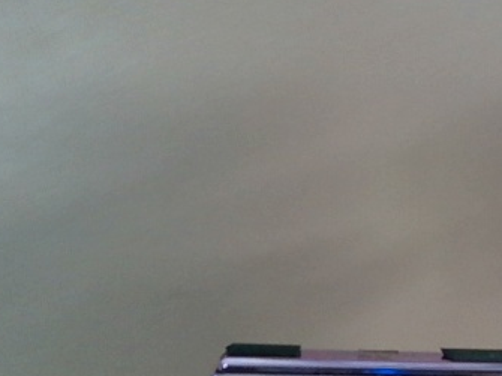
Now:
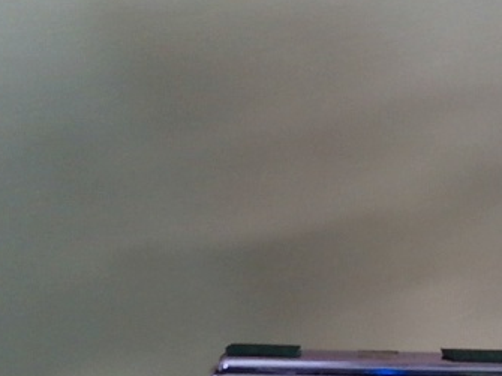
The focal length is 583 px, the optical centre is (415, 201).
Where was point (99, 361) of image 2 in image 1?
out of view
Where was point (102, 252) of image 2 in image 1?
out of view
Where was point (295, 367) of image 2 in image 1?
moved
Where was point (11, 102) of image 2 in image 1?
out of view
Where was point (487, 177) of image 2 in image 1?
out of view
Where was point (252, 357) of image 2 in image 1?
moved
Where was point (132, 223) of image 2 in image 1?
out of view
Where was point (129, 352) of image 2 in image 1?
out of view
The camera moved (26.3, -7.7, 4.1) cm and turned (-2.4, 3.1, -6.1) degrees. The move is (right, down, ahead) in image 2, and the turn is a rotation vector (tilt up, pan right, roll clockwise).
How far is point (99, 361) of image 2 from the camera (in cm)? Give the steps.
In image 1: out of view, so can't triangulate
Depth ~ 28.5 cm
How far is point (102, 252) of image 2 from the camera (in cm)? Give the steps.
In image 1: out of view, so can't triangulate
Depth ~ 26.3 cm
